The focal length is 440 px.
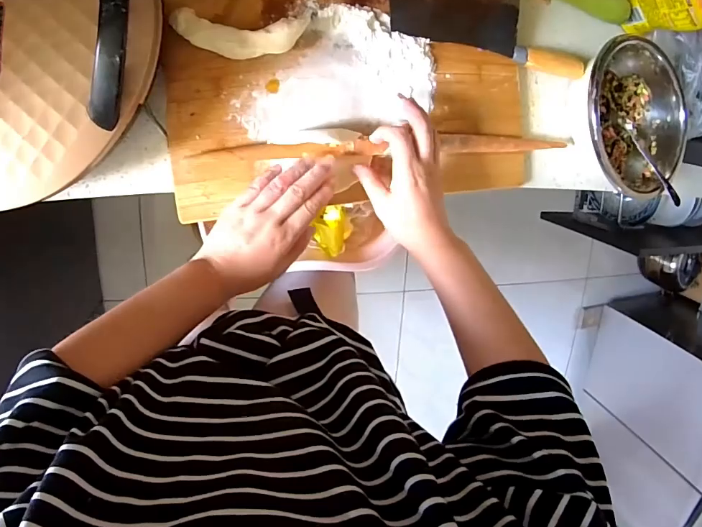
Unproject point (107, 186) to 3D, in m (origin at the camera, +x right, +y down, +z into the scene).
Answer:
(-0.264, -0.084, 0.425)

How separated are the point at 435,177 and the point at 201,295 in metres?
0.246

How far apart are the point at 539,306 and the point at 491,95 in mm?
1357

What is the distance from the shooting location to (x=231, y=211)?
1.341 feet

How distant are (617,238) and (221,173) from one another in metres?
0.767

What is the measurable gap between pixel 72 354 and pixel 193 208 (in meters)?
0.214

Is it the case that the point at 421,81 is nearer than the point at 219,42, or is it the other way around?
the point at 219,42

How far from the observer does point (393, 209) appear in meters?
0.424

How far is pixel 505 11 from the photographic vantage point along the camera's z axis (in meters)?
0.426

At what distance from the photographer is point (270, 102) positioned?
1.400 ft

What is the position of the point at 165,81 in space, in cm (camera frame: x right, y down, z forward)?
(-18.9, -19.0, 40.1)

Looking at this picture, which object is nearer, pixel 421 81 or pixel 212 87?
pixel 212 87

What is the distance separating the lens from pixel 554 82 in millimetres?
506

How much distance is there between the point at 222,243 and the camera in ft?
1.319

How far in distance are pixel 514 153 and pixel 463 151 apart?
0.072 m

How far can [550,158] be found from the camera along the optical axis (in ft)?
1.755

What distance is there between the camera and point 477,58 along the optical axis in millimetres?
454

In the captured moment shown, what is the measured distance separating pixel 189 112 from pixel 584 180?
20.52 inches

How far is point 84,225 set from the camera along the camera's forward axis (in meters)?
1.059

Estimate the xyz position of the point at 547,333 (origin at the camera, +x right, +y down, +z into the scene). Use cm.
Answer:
(79.5, 28.0, 163.6)
